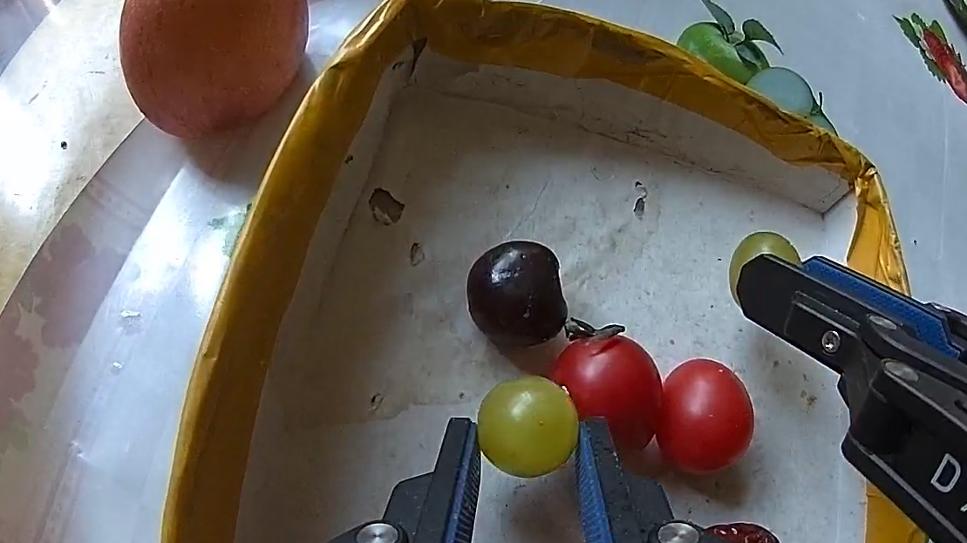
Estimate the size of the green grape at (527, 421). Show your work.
Actual size ≈ 2.3 cm
Opposite edges: (527, 376), (527, 478)
Apparent size = 478 - 376 = 102 px
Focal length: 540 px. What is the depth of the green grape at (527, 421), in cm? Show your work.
Depth = focal length × actual size / apparent size = 540 × 2.3 / 102 = 12.2 cm
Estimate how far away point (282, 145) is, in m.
0.11
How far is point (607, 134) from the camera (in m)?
0.18
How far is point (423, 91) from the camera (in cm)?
17.2
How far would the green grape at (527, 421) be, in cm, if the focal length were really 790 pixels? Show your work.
Depth = focal length × actual size / apparent size = 790 × 2.3 / 102 = 17.8 cm
